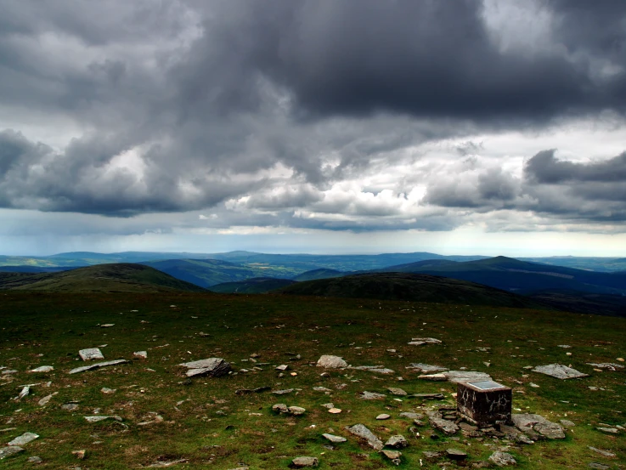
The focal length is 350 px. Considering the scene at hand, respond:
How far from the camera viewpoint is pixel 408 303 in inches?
1870

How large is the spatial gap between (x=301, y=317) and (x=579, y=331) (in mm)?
24652

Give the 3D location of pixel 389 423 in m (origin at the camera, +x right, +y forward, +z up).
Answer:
(2.60, 11.74, -6.45)

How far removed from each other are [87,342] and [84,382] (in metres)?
8.78

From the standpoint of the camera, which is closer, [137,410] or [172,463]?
[172,463]

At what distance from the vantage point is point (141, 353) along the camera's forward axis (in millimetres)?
20529

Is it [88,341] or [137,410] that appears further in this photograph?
[88,341]

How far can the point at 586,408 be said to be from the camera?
1360 cm

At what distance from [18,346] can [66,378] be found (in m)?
9.74

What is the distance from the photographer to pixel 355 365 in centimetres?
1918

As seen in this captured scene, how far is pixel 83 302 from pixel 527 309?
56183 mm

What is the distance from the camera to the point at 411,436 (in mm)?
10811

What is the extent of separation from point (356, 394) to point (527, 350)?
14.7 m

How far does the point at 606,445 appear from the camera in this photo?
1055 centimetres

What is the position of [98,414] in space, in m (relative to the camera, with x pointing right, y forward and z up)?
(-7.91, 12.76, -6.66)

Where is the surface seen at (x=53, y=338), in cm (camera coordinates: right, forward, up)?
(-1840, 2453, -742)

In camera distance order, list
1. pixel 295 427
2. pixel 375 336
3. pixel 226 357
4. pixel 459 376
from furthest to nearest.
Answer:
pixel 375 336, pixel 226 357, pixel 459 376, pixel 295 427

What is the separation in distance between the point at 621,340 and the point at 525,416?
70.8ft

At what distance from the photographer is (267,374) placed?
1775 centimetres

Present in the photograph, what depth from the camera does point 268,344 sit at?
23918mm

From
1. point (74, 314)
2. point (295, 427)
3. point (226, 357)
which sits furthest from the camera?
point (74, 314)

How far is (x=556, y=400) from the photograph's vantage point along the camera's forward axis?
14333 mm

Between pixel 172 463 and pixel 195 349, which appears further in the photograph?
pixel 195 349
